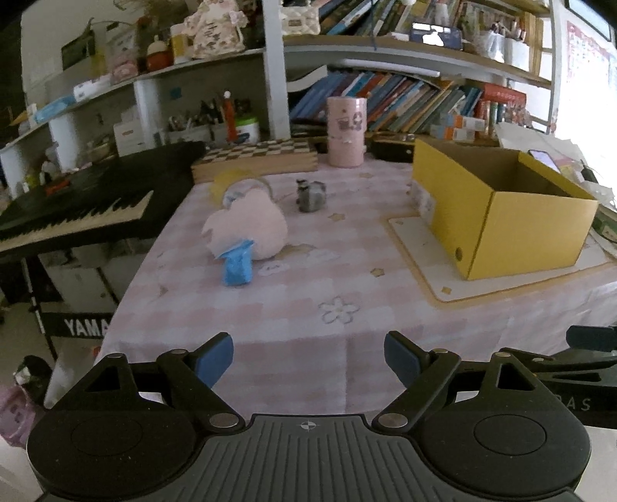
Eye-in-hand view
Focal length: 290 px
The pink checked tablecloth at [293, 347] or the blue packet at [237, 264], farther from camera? blue packet
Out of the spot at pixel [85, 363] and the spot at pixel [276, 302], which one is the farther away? spot at pixel [85, 363]
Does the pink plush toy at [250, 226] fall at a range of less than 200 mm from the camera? Nope.
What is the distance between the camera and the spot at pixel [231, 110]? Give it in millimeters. 653
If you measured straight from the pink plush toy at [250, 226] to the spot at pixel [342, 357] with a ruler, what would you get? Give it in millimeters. 173
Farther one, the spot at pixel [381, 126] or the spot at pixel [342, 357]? spot at pixel [381, 126]
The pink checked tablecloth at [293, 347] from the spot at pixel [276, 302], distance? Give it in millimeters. 54
